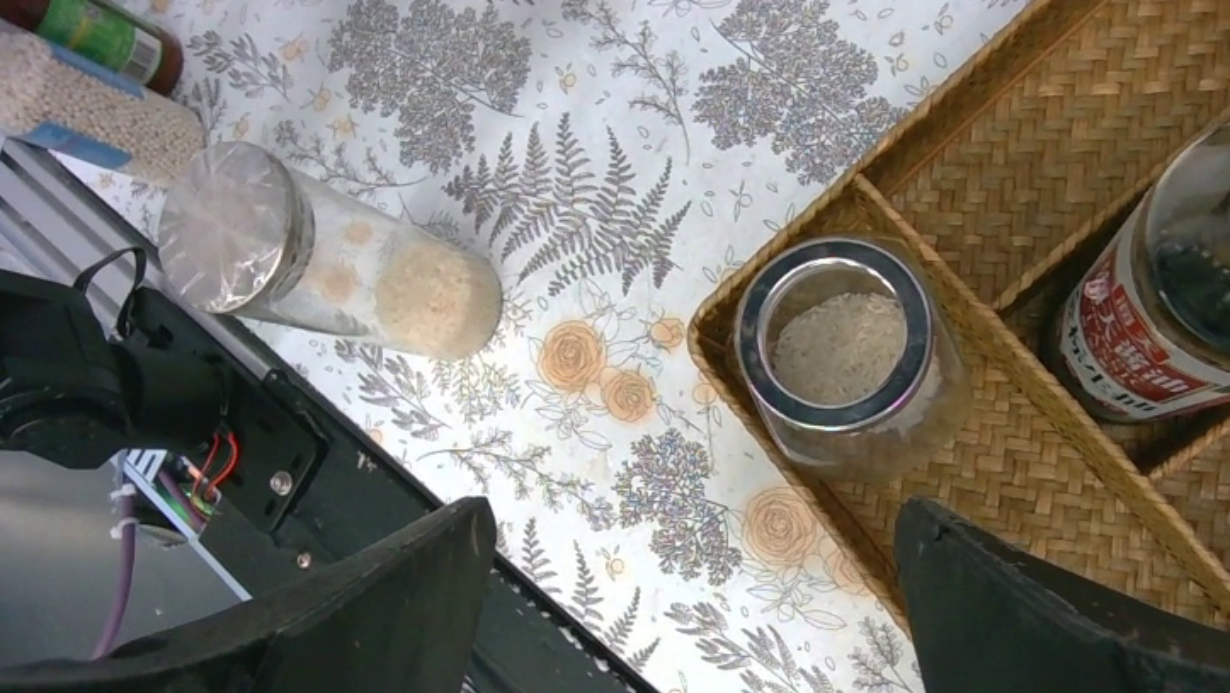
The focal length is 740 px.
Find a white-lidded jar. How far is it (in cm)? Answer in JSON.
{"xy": [288, 256], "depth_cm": 28.1}
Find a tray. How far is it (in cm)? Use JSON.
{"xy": [1004, 179], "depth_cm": 34.3}
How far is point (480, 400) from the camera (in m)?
0.422
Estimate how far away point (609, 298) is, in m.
0.402
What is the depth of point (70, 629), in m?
0.508
